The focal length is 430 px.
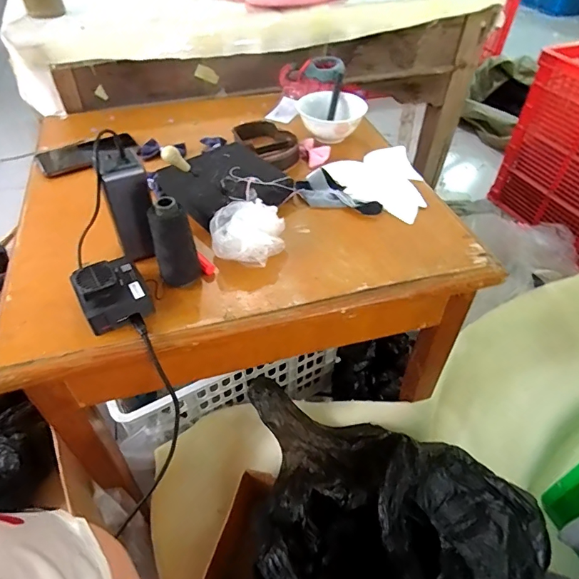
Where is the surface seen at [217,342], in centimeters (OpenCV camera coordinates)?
(-8.4, 6.2, 50.5)

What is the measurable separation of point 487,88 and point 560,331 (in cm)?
148.6

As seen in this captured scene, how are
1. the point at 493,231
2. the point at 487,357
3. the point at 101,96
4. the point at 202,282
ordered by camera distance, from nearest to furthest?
1. the point at 202,282
2. the point at 101,96
3. the point at 487,357
4. the point at 493,231

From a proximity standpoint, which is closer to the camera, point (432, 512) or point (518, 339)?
point (432, 512)

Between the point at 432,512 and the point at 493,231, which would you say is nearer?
the point at 432,512

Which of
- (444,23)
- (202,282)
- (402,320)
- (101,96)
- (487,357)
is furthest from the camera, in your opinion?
(487,357)

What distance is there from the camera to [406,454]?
74.9cm

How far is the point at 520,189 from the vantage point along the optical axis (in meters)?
1.578

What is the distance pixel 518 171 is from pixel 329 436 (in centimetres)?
128.0

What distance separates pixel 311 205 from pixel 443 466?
53.1 cm

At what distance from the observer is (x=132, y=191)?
0.495m

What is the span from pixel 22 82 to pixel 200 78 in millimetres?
340

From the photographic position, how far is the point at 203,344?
501mm

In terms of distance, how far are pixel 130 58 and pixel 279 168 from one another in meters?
0.409

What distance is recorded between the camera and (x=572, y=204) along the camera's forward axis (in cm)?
141.9

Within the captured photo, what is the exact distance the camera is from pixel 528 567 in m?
0.660

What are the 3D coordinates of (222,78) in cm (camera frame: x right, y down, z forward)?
(-14.7, -46.8, 95.8)

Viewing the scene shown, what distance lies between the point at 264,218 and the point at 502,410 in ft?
2.710

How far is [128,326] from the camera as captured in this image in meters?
0.486

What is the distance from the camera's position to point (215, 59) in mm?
900

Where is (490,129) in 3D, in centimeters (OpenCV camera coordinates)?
(93.3, -74.2, 200.6)

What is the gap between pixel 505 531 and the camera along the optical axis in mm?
674

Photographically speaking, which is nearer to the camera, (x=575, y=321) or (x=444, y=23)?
(x=444, y=23)
